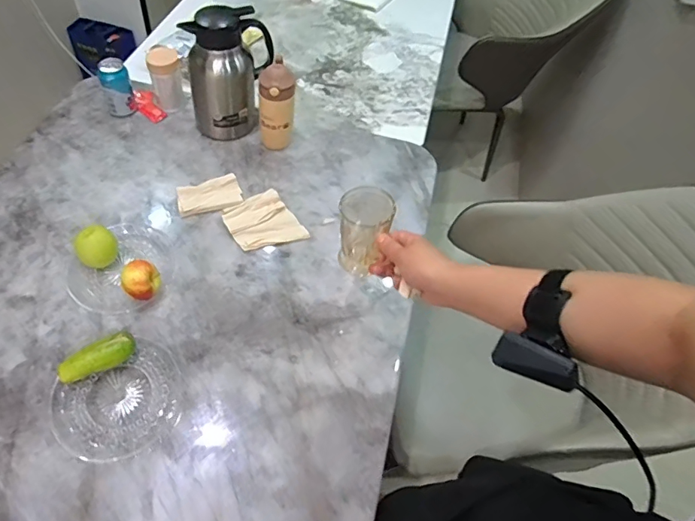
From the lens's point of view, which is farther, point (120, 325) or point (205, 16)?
point (205, 16)

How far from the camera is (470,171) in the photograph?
242.0cm

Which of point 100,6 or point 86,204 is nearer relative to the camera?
point 86,204

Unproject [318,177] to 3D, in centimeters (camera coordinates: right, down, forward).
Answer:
(-6.8, -18.1, 101.3)

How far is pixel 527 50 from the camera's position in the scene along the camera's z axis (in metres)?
1.764

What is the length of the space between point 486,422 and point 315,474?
57.8 cm

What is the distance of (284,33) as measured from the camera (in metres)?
1.373

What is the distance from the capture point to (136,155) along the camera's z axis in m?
0.992

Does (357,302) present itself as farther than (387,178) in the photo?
No

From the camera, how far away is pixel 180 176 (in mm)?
966

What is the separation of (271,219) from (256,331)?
248 mm

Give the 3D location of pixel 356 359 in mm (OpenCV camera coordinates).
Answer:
(12, 165, 778)

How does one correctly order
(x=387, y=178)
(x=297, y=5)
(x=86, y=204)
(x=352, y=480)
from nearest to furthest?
(x=352, y=480), (x=86, y=204), (x=387, y=178), (x=297, y=5)

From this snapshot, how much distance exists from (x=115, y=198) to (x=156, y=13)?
5.222 feet

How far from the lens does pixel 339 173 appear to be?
1.034 m

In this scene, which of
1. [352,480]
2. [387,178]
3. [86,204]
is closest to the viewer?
[352,480]

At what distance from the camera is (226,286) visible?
81.9 cm

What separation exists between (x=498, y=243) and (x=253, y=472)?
85.7 cm

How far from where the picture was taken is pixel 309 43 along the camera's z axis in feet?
4.435

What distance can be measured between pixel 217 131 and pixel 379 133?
1.262 ft

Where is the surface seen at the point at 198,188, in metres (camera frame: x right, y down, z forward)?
(-0.314, -0.151, 0.935)

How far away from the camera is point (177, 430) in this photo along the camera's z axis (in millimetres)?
665

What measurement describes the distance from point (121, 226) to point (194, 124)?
334 mm
